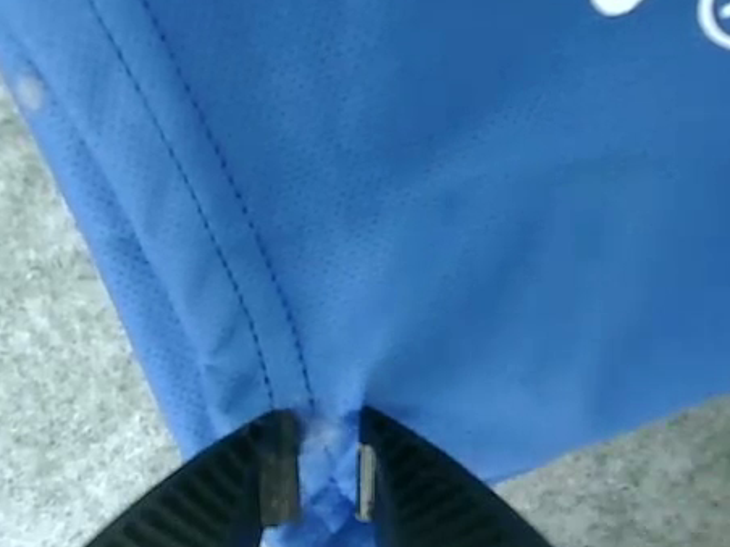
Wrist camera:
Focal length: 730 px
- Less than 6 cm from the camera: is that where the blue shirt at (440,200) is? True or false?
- false
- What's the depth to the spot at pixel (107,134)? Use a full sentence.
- The z-distance from the camera to the spot at pixel (107,134) is 9.8 cm.
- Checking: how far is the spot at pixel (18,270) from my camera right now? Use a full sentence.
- Along the camera's viewing axis, the spot at pixel (18,270) is 11.1 cm out.
